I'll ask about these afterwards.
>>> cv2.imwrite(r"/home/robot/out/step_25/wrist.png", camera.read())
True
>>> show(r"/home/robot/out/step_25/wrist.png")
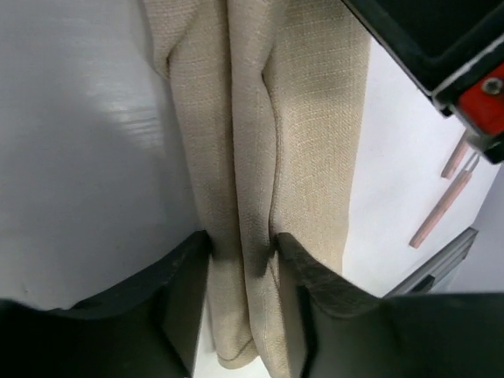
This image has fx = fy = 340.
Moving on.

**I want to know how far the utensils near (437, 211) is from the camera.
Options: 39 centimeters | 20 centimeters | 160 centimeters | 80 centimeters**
39 centimeters

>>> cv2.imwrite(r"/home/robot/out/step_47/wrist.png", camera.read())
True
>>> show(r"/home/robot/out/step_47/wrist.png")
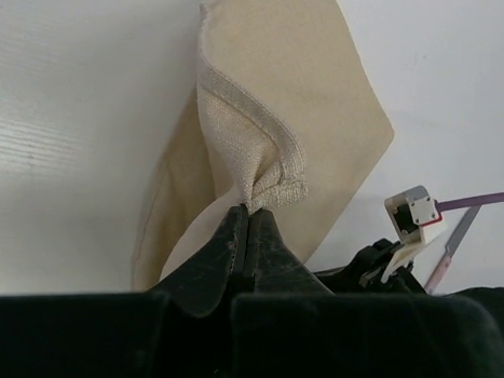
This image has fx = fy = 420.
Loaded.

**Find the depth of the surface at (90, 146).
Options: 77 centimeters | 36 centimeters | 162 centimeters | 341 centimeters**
36 centimeters

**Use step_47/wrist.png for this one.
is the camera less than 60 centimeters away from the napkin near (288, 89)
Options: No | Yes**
Yes

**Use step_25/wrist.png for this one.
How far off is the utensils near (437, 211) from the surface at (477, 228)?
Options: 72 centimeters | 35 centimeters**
35 centimeters

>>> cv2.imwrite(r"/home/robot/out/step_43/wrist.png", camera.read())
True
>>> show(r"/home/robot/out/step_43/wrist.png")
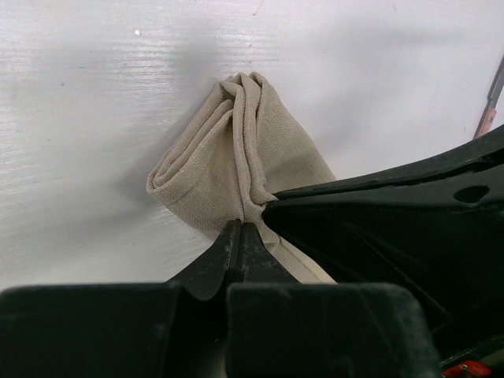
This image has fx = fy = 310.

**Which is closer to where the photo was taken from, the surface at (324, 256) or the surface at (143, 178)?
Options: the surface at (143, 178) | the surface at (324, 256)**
the surface at (324, 256)

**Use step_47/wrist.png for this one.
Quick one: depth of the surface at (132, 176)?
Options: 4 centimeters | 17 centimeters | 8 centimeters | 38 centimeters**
38 centimeters

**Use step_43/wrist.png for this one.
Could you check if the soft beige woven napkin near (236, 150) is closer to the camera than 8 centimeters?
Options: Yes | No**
No

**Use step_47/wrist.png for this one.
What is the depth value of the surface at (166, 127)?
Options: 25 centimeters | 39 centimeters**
39 centimeters

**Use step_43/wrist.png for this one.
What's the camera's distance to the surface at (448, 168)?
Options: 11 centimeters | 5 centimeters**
11 centimeters

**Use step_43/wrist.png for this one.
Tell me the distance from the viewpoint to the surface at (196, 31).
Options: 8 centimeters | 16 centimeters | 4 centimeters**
16 centimeters

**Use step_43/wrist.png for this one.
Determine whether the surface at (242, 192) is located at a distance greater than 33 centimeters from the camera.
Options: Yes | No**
No

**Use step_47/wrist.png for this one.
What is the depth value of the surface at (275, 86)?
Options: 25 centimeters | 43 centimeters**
43 centimeters

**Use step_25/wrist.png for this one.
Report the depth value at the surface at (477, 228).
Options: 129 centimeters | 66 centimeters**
66 centimeters

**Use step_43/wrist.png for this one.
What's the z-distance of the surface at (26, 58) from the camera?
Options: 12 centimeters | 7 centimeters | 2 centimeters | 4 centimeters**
12 centimeters

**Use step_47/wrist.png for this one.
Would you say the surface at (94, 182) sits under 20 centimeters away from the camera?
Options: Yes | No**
No

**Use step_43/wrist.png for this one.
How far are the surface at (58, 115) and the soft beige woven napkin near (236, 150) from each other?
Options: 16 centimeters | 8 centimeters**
8 centimeters

